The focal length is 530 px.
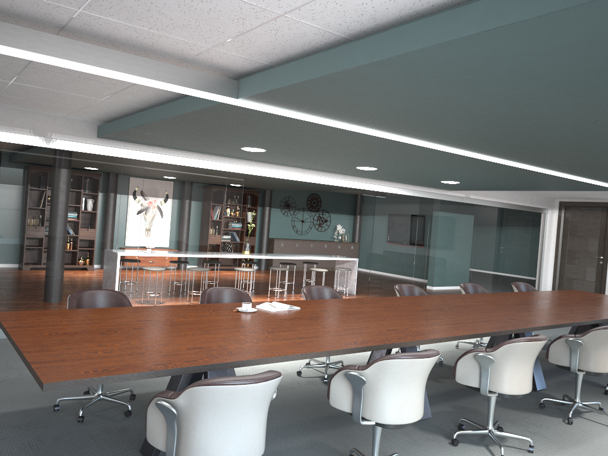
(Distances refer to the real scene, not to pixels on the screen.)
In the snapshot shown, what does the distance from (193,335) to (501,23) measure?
2.04m

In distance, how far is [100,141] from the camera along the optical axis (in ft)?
17.8

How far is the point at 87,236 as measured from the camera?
549 centimetres

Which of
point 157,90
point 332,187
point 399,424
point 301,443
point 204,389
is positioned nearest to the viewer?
point 204,389

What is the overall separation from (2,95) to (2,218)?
1273 millimetres

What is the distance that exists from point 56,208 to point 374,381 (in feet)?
13.3

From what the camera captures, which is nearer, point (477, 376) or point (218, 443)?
point (218, 443)

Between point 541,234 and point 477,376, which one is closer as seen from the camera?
point 477,376

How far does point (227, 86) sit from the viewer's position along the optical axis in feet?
9.95

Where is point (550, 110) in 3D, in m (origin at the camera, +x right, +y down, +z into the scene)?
(1.29, -0.62, 2.76)

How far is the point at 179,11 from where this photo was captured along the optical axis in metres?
2.21

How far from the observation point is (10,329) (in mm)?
2601

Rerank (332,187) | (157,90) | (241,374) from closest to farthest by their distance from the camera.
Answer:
(157,90) < (241,374) < (332,187)

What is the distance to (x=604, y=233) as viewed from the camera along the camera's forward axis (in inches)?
400

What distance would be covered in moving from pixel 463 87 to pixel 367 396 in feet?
5.10

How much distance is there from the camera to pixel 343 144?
179 inches

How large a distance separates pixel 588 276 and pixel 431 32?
10016mm

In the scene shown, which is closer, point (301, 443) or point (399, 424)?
point (399, 424)

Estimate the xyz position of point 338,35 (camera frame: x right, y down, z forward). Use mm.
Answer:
(153, -861, 2359)

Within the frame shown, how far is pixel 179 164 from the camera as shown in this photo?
19.8 feet

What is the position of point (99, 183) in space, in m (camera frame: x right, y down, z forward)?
(-2.15, -0.47, 5.53)

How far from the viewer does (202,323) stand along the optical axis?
3.08 metres

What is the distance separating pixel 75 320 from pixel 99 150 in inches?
119
